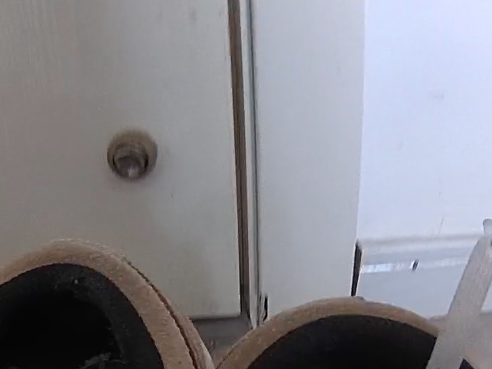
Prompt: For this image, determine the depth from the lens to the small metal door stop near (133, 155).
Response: 0.302m.

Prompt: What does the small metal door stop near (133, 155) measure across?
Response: 0.031m.

